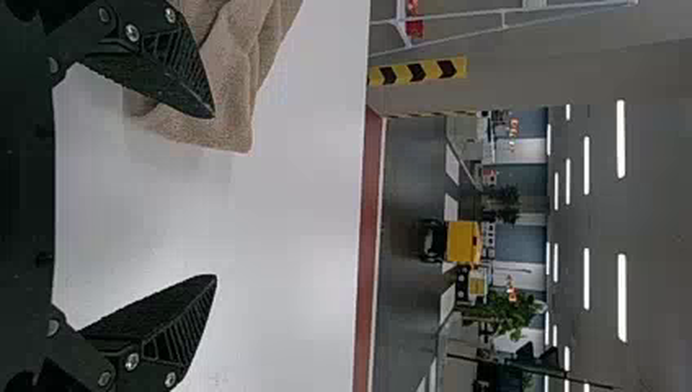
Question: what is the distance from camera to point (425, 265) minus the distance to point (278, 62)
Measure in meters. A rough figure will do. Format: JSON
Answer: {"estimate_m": 4.7}

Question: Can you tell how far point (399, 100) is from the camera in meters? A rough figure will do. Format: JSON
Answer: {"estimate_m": 2.7}

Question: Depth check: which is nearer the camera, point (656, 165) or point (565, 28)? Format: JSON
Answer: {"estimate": "point (565, 28)"}

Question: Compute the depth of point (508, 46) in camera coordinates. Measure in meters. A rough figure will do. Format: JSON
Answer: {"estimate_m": 2.0}

